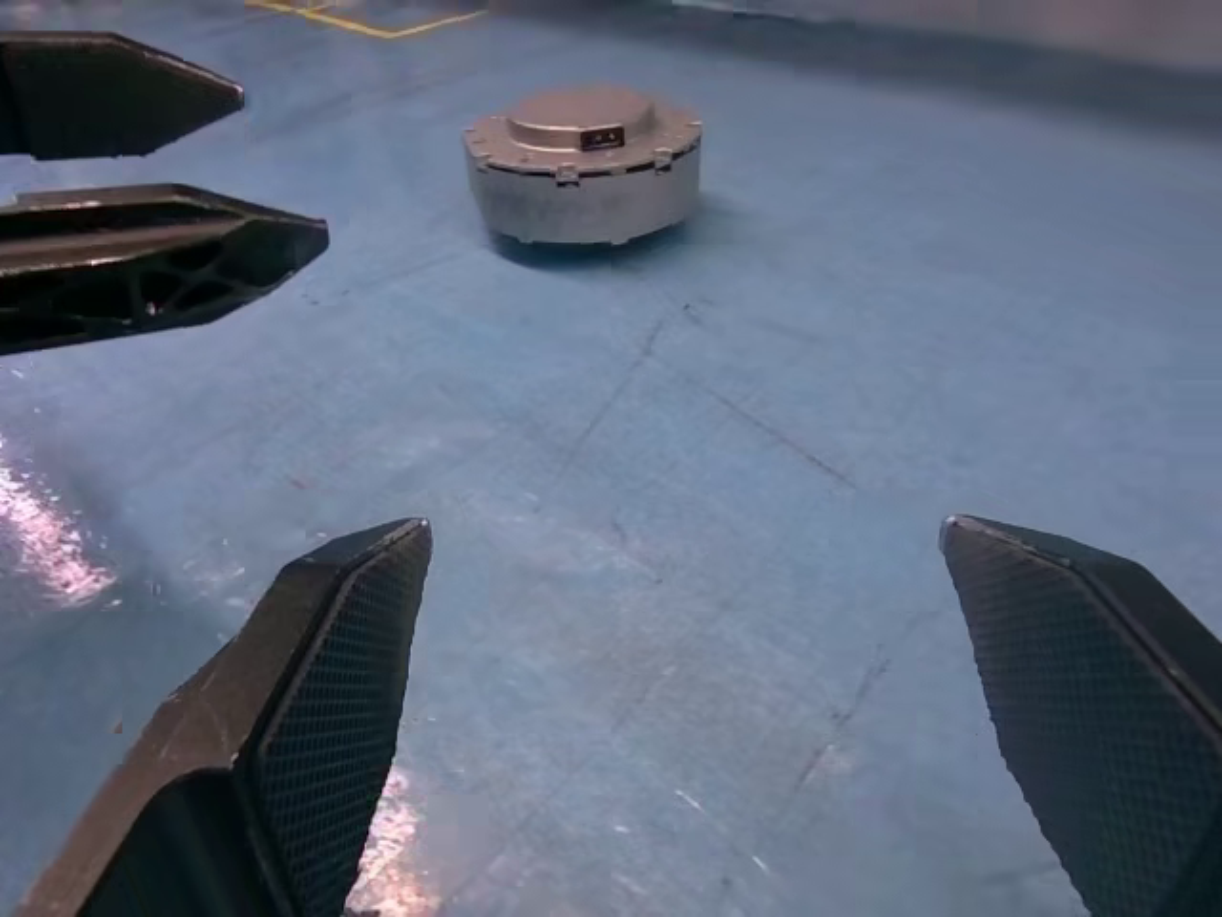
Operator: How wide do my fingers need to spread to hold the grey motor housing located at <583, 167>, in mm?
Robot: ~90 mm.
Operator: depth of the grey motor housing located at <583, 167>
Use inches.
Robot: ~10.9 in.
